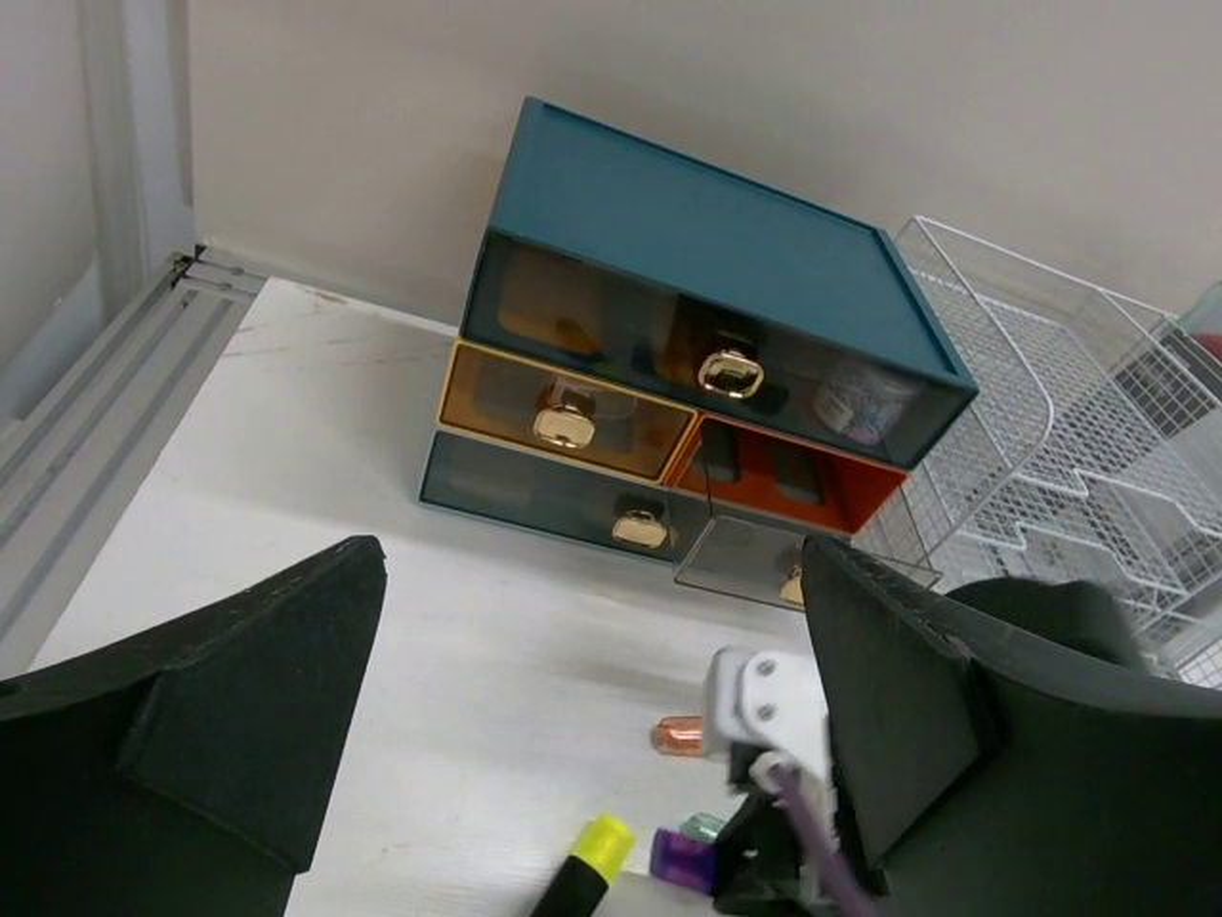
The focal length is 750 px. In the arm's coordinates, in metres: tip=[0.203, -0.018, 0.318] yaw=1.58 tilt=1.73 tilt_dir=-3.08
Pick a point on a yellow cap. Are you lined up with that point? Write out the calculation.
Yellow cap: pixel (596, 853)
Spot straight below the gripper: below the image
Gap right in the image ~ 0.101 m
Gap up in the image ~ 0.065 m
Image right, in the arm's axes = (cos(yaw), sin(yaw)) = (cos(1.58), sin(1.58)) = (-0.009, 1.000)
Image up, in the arm's axes = (-sin(yaw), cos(yaw)) = (-1.000, -0.009)
Move = gap right * image right + gap up * image up = 0.101 * (-0.009, 1.000) + 0.065 * (-1.000, -0.009) = (-0.066, 0.100) m
New position = tip + move = (0.203, -0.018) + (-0.066, 0.100) = (0.137, 0.082) m
Length of the move = sqrt((-0.066)**2 + 0.100**2) = 0.120 m
Lined up (within 0.02 m)? 0.120 >= 0.02, so no
